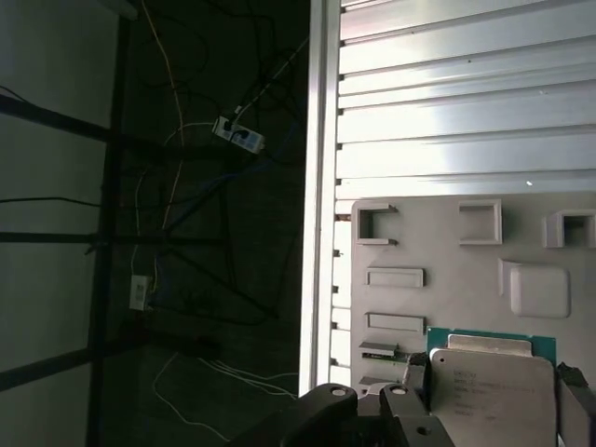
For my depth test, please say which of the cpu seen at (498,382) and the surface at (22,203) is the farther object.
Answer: The surface at (22,203).
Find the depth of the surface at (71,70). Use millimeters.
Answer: Approximately 1208 millimeters.
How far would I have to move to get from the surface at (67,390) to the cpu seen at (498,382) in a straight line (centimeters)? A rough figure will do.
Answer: Approximately 153 centimeters.
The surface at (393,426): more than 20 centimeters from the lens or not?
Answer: No.
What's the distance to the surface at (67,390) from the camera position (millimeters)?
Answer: Approximately 1275 millimeters.
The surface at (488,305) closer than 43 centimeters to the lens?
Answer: Yes.
